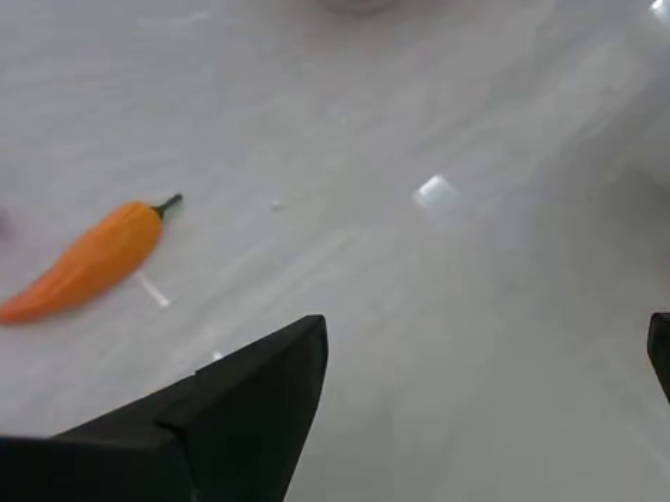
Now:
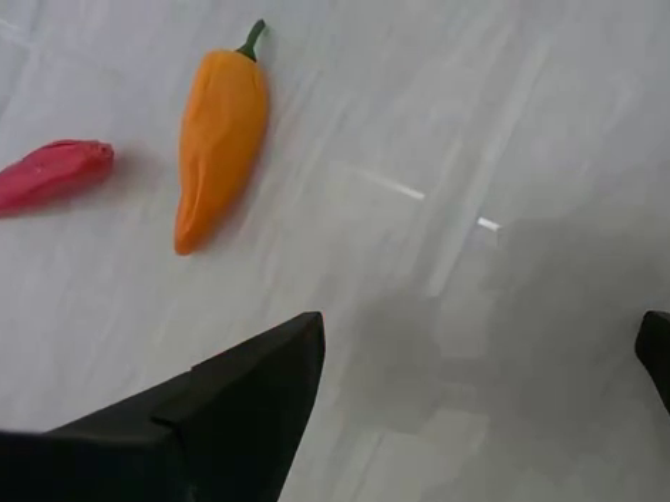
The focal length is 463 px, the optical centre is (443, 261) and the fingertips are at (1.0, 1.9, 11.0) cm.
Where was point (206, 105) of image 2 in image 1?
[111, 231]
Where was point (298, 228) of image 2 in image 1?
[123, 344]
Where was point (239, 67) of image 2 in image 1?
[149, 218]
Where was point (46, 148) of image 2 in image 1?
out of view
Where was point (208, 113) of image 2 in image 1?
[109, 236]
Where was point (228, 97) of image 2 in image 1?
[129, 233]
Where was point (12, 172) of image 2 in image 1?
out of view
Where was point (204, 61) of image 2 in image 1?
[128, 204]
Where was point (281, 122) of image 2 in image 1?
[154, 265]
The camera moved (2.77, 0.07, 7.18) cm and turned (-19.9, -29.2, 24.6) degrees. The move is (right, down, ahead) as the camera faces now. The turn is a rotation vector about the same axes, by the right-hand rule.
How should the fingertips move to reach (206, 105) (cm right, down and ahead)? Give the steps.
In image 1: (111, 231)
Lens distortion: small
Corrected for the turn = (111, 231) rotated by (19.9, 29.2, -24.6) degrees = (363, 161)
Parallax in x = 363 - 206 = 157 px
Pixels from centre = 363 - 443 = -80 px
Depth = (focal length * move right - pixels from centre * move ahead) / parallax = (463 * 2.77 - (-80) * 7.18) / 157 = (1282.51 - (-574.4)) / 157 = 1856.91 / 157 = 11.8 cm
Right of the camera = (x - centre x) * depth / focal length = (206 - 443) * 11.8 / 463 = -6.0 cm
Down from the camera = (y - centre y) * depth / focal length = (105 - 261) * 11.8 / 463 = -4.0 cm
Offset = (right, down, depth) - fingertips = (-6.0, -4.0, 11.8) - (1.0, 1.9, 11.0) = (-7.0, -5.9, 0.8) cm
Between the fingers? no
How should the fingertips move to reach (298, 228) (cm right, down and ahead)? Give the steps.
In image 1: (123, 344)
Lens distortion: small
Corrected for the turn = (123, 344) rotated by (19.9, 29.2, -24.6) degrees = (417, 240)
Parallax in x = 417 - 298 = 119 px
Pixels from centre = 417 - 443 = -26 px
Depth = (focal length * move right - pixels from centre * move ahead) / parallax = (463 * 2.77 - (-26) * 7.18) / 119 = (1282.51 - (-186.68)) / 119 = 1469.19 / 119 = 12.3 cm
Right of the camera = (x - centre x) * depth / focal length = (298 - 443) * 12.3 / 463 = -3.9 cm
Down from the camera = (y - centre y) * depth / focal length = (228 - 261) * 12.3 / 463 = -0.9 cm
Offset = (right, down, depth) - fingertips = (-3.9, -0.9, 12.3) - (1.0, 1.9, 11.0) = (-4.9, -2.8, 1.3) cm
Between the fingers? no
